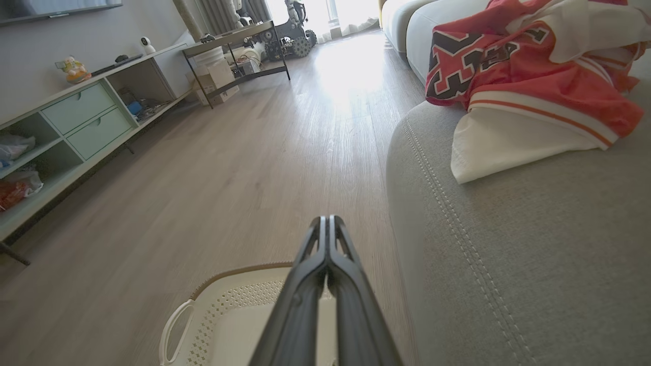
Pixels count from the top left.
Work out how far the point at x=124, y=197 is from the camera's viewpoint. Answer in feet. 4.3 ft.
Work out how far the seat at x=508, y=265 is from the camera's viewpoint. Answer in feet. 0.6 ft.
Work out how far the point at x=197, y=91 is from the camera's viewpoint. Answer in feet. 7.6 ft.
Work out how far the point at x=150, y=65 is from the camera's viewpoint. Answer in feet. 6.3 ft.
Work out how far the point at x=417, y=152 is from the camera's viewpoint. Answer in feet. 1.2 ft.
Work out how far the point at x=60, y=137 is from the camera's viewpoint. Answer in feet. 4.2 ft.
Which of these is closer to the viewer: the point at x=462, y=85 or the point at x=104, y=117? The point at x=462, y=85.
